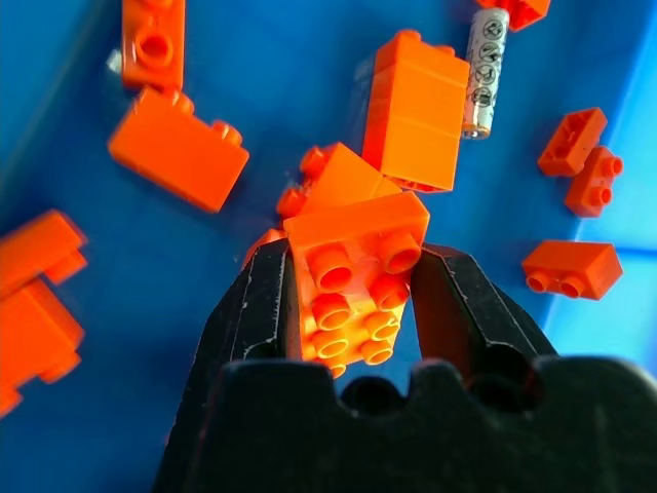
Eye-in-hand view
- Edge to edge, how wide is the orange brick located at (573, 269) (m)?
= 0.023
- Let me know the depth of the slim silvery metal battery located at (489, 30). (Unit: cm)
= 15.0
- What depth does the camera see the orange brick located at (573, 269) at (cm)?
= 15.8
